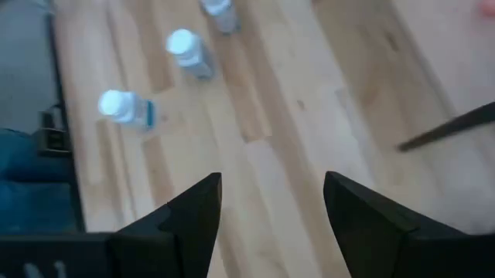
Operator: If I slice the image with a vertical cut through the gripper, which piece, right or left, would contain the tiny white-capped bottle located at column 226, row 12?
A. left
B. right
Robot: A
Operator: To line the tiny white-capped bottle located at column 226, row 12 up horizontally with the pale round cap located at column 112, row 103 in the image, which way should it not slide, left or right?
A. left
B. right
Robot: B
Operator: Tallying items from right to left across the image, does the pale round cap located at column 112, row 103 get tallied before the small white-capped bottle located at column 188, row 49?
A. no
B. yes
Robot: A
